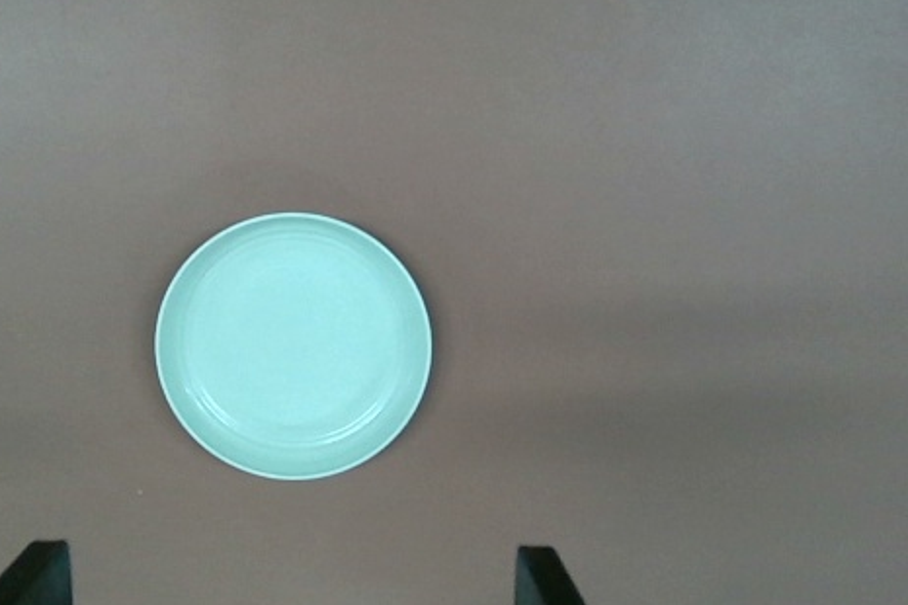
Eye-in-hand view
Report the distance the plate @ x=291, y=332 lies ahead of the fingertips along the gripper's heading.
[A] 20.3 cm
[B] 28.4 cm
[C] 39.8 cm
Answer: C
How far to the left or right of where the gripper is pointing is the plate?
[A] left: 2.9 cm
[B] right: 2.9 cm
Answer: A
